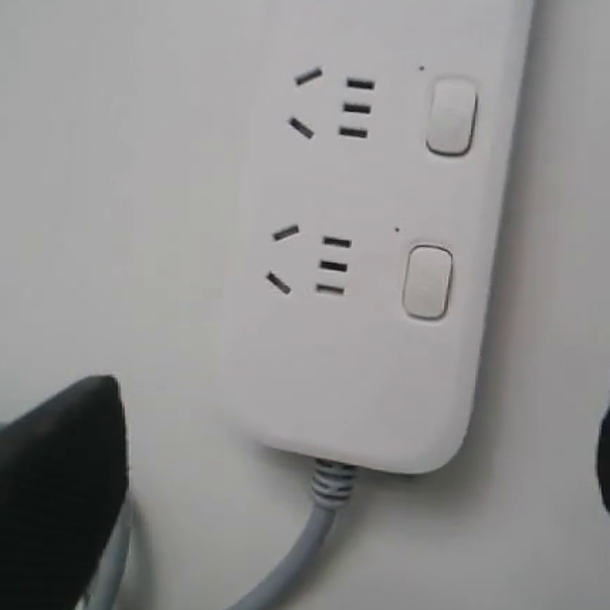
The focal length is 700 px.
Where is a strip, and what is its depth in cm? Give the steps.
Location: (375, 243)
Edges: (225, 281), (486, 315)
Size in the image = sqrt((486 - 225)**2 + (315 - 281)**2) = 263 px
True size ~ 6.9 cm
Distance = focal length * true size / size in the image = 700 * 6.9 / 263 = 18.4 cm
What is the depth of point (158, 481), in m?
0.23
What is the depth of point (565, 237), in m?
0.20
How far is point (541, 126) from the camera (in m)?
0.20
